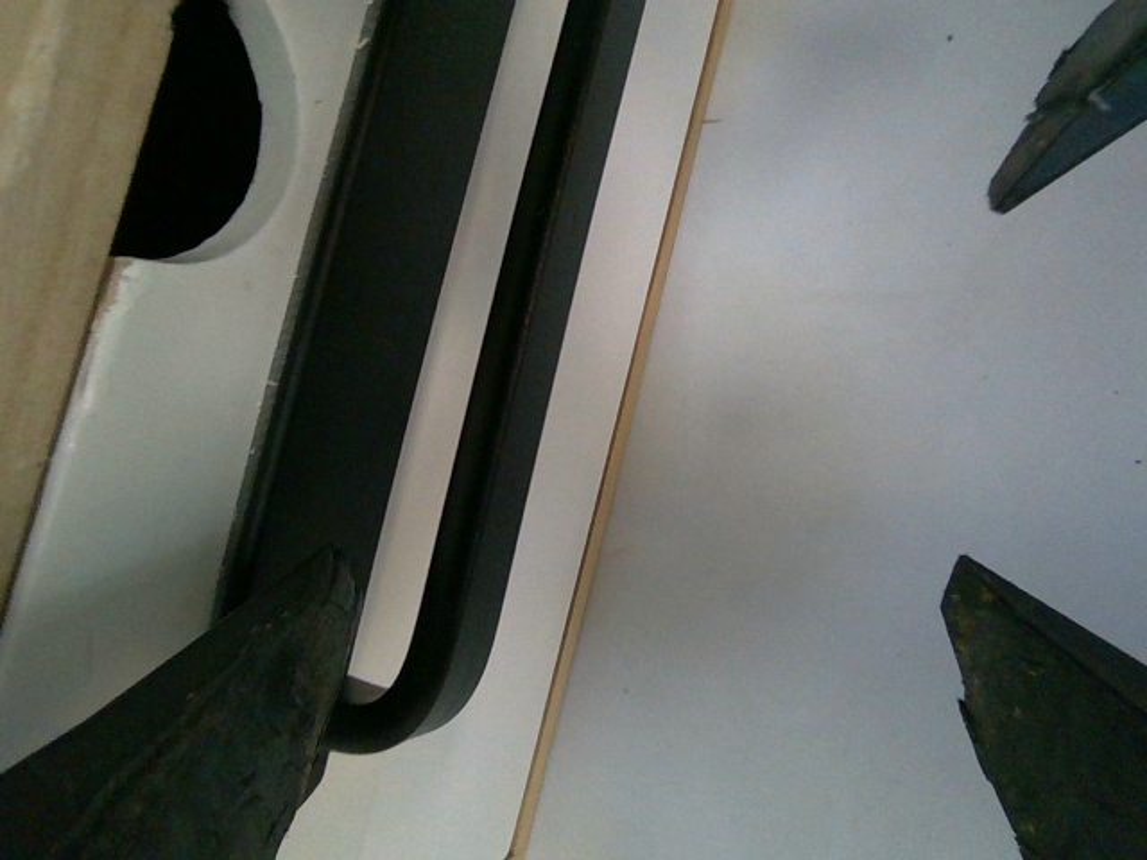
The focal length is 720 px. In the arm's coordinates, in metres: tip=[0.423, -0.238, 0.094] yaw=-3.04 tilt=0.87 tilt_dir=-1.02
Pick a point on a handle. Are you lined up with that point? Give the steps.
Handle: at (520, 359)
Going straight down, the gripper lands at: (804, 607)
Offset right in the image ≈ -0.008 m
Offset up in the image ≈ 0.029 m
Image right, in the arm's axes = (cos(yaw), sin(yaw)) = (cos(-3.04), sin(-3.04)) = (-0.995, -0.101)
Image up, in the arm's axes = (-sin(yaw), cos(yaw)) = (0.101, -0.995)
Move = offset right × image right + offset up × image up = -0.008 × (-0.995, -0.101) + 0.029 × (0.101, -0.995) = (0.011, -0.028) m
Goal = tip + move = (0.423, -0.238) + (0.011, -0.028) = (0.434, -0.266) m
Length of the move = √(0.011² + (-0.028)²) = 0.030 m
Lined up (within 0.02 m)? 0.030 ≥ 0.02, so no
